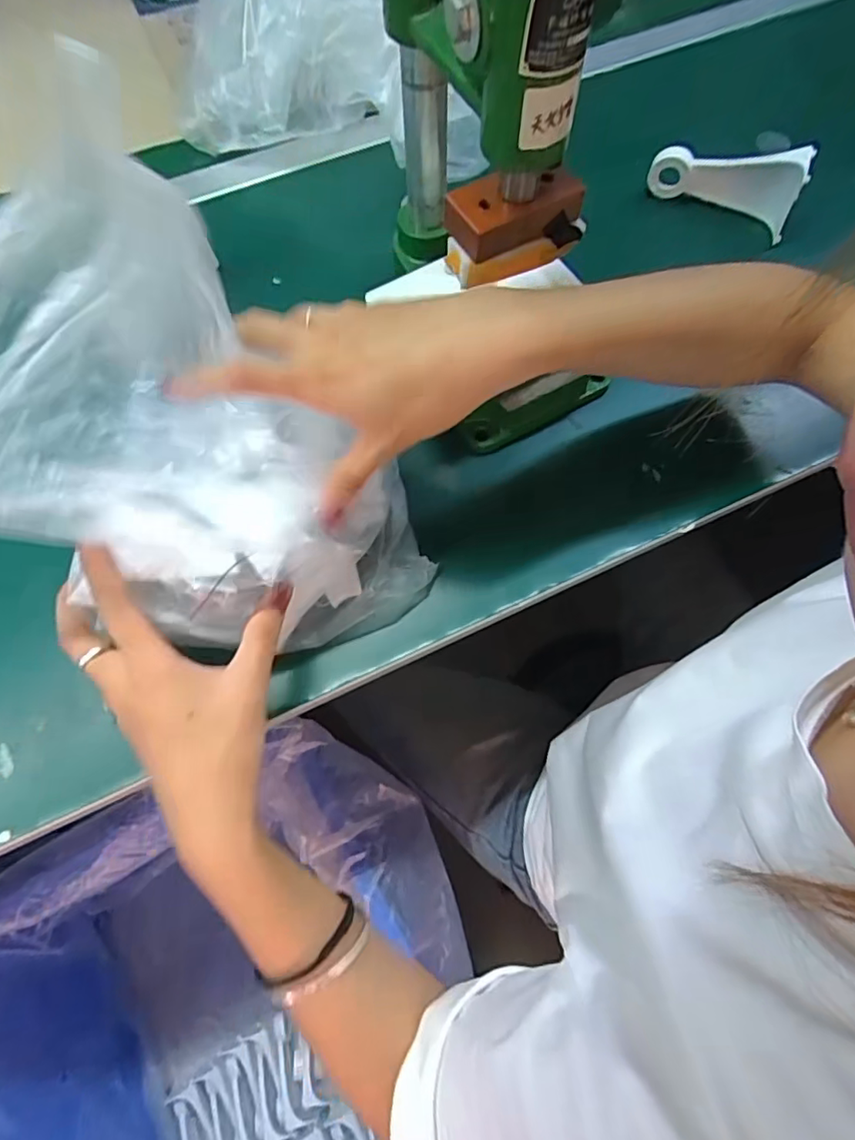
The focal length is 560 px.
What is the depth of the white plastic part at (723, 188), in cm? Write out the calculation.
Edges: (646, 179), (810, 179)
True size ≈ 13.3 cm
Size in the image = 810 − 646 = 164 px
Distance from the camera = focal length × true size ÷ size in the image = 560 × 13.3 ÷ 164 = 45.4 cm
